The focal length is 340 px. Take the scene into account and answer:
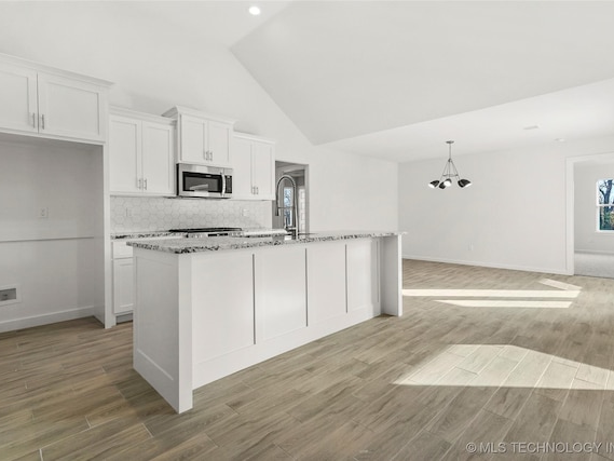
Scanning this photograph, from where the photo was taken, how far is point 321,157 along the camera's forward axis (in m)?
6.97

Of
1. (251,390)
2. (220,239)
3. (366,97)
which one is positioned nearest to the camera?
(251,390)

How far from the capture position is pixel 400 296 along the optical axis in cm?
370

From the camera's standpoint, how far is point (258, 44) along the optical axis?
5.14 metres

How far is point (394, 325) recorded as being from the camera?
341cm

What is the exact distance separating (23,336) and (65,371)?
1239 mm

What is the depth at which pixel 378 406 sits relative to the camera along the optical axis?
1977mm

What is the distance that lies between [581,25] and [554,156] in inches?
154

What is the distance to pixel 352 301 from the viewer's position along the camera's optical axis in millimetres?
3408

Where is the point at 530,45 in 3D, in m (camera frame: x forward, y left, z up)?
(3.45, -2.32, 1.91)

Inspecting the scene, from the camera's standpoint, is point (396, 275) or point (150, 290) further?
point (396, 275)

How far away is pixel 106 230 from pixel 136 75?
2.18 metres

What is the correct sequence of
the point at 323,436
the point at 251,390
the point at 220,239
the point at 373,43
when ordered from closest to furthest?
the point at 323,436, the point at 251,390, the point at 220,239, the point at 373,43

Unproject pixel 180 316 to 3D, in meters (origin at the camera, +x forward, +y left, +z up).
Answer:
(1.96, 0.71, -0.49)

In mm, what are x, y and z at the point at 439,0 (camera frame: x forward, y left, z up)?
(3494, -1381, 2386)

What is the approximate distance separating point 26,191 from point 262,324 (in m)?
2.97

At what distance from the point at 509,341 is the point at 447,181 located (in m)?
4.10

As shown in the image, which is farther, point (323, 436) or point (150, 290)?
point (150, 290)

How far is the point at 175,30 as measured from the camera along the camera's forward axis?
190 inches

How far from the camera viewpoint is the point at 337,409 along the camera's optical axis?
196cm

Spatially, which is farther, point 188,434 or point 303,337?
point 303,337

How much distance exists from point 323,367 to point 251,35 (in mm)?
4732

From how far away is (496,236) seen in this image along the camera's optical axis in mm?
7196
